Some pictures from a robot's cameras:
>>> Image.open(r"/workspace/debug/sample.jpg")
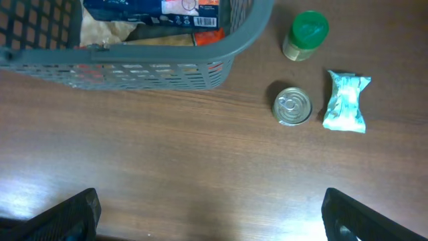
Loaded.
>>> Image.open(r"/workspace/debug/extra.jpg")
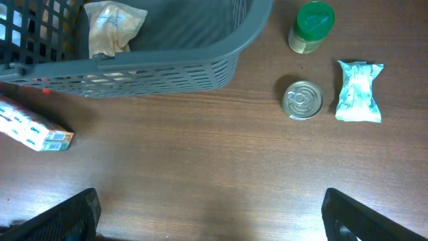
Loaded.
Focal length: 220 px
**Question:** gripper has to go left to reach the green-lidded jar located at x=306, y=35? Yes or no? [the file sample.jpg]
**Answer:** no

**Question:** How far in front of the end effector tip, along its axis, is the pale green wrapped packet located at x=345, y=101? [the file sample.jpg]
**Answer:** 33.8 centimetres

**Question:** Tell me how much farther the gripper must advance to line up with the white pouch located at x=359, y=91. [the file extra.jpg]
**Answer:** 33.2 centimetres

